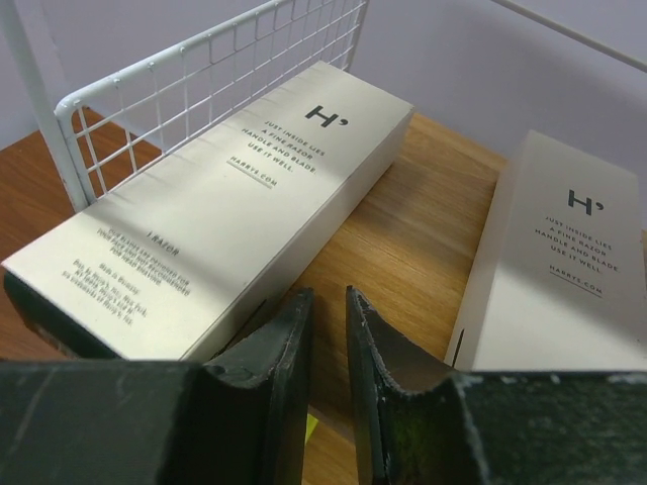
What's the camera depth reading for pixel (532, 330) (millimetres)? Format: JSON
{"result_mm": 124}
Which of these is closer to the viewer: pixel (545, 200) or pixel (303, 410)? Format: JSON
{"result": "pixel (303, 410)"}
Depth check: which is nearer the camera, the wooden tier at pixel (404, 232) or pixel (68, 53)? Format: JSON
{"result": "wooden tier at pixel (404, 232)"}
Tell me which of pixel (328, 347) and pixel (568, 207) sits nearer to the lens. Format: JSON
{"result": "pixel (328, 347)"}
